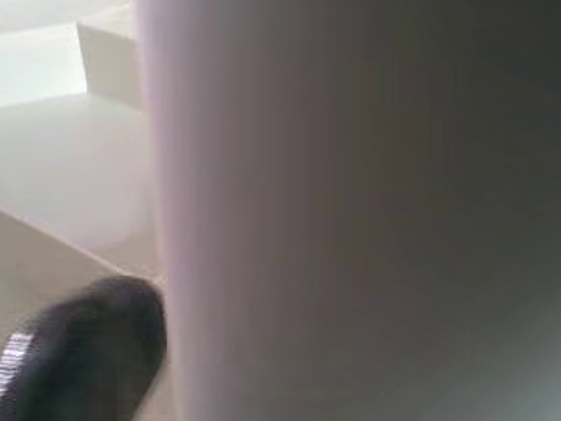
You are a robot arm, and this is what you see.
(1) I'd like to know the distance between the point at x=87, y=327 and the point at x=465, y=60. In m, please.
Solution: 0.050
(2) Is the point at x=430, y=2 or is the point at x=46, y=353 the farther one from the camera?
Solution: point at x=46, y=353
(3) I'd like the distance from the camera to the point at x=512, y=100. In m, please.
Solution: 0.048
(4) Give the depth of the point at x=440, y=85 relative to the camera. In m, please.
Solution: 0.048
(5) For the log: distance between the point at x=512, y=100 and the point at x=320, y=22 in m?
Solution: 0.016
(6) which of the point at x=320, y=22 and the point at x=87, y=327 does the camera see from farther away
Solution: point at x=87, y=327
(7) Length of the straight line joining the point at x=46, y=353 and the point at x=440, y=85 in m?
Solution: 0.049
